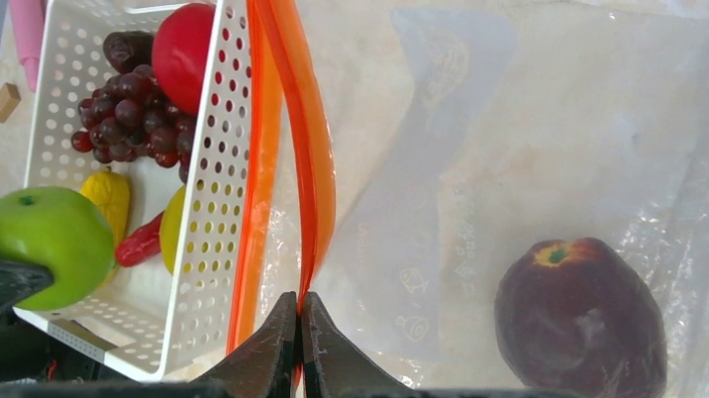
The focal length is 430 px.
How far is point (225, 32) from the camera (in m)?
0.293
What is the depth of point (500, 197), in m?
0.270
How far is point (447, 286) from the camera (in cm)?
28.5
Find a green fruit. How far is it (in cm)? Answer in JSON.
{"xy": [42, 227], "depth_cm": 24.7}
